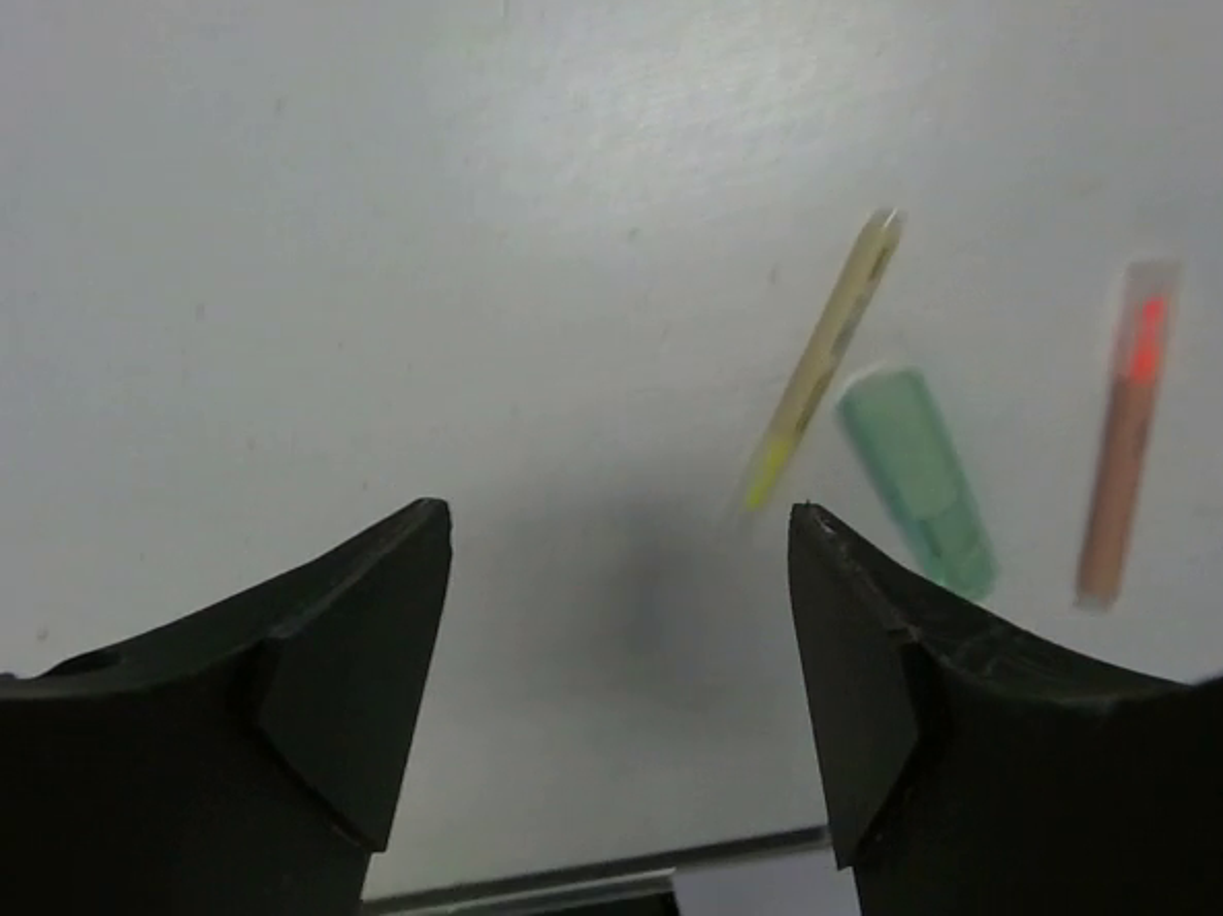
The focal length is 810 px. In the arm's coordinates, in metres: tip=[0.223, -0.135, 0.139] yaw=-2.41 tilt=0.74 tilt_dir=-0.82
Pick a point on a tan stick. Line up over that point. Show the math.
Tan stick: pixel (825, 355)
Spot straight below the gripper: (637, 423)
Error right in the image ≈ 0.061 m
Error up in the image ≈ 0.023 m
Image right, in the arm's axes = (cos(yaw), sin(yaw)) = (cos(-2.41), sin(-2.41)) = (-0.744, -0.668)
Image up, in the arm's axes = (-sin(yaw), cos(yaw)) = (0.668, -0.744)
Move = error right · image right + error up · image up = 0.061 · (-0.744, -0.668) + 0.023 · (0.668, -0.744) = (-0.030, -0.058) m
Target = tip + move = (0.223, -0.135) + (-0.030, -0.058) = (0.193, -0.193) m
Length of the move = √((-0.030)² + (-0.058)²) = 0.065 m
Already lined up (within 0.02 m)? 0.065 ≥ 0.02, so no
